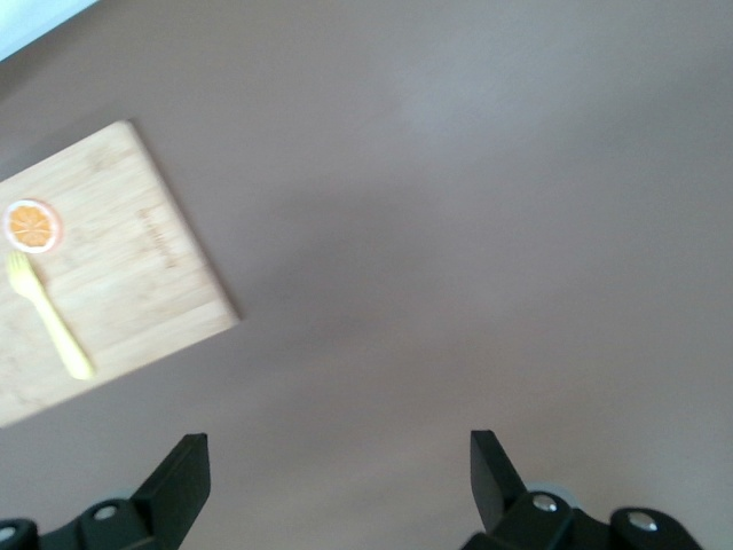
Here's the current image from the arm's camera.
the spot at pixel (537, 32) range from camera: 0.417 m
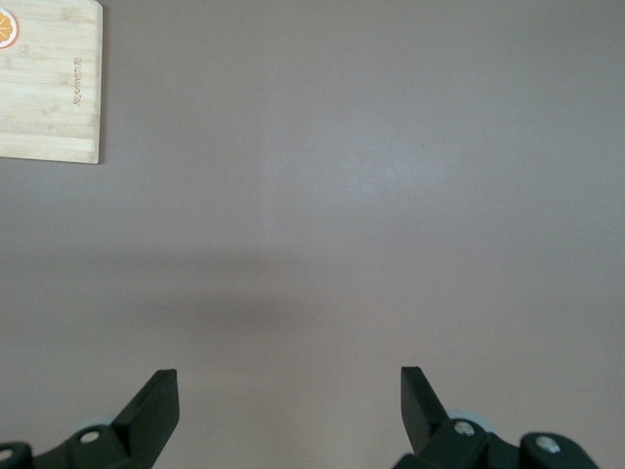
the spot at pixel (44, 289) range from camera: 0.610 m
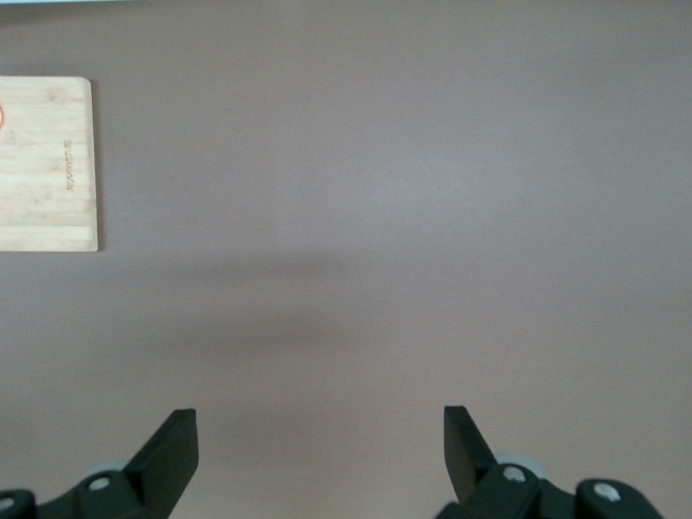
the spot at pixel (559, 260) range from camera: 0.589 m
